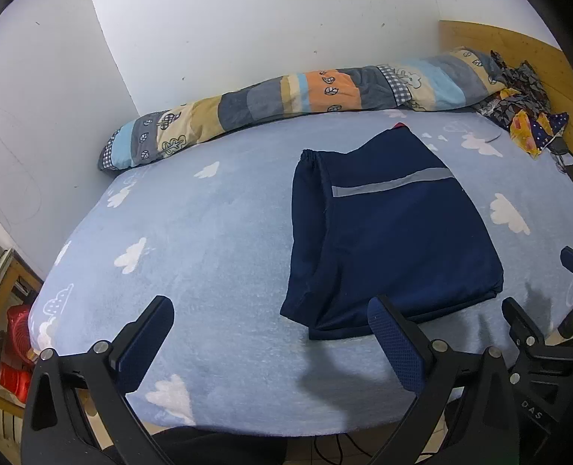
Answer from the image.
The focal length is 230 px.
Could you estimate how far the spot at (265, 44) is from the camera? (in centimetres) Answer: 87.4 cm
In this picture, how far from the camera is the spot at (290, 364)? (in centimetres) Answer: 21.5 cm
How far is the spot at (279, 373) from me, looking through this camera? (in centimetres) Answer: 21.0 cm
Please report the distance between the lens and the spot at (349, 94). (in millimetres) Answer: 616 mm
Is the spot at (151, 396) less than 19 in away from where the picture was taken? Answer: Yep
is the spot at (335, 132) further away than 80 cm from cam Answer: Nope
